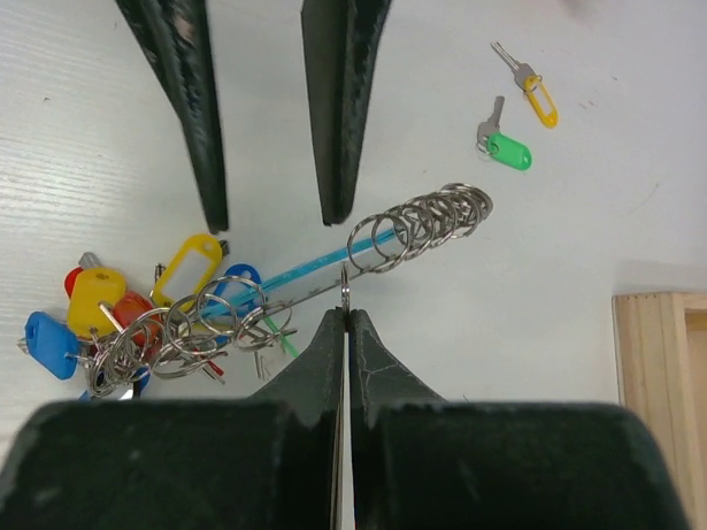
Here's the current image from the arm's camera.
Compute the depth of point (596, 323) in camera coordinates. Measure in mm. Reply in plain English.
383 mm or so.
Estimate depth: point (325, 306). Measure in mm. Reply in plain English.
Its depth is about 281 mm.
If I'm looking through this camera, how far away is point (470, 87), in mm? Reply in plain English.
It's roughly 358 mm from the lens.
